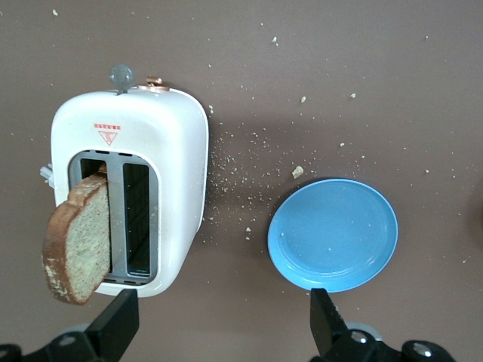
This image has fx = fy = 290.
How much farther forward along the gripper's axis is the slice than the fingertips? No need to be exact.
The slice is 8 centimeters ahead.

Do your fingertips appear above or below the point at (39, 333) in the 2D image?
The fingertips appear above the point at (39, 333) in the 2D image.

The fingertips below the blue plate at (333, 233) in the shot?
Yes.

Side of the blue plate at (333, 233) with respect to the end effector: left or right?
Easy: right.

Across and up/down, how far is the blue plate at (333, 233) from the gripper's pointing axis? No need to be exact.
To line the gripper up with the blue plate at (333, 233) in its own frame, it should move 15 centimeters right and 4 centimeters down.

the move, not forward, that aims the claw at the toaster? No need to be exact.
The offset is 8 centimeters left and 10 centimeters up.

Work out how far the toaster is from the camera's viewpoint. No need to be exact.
I'd estimate 26 centimeters.

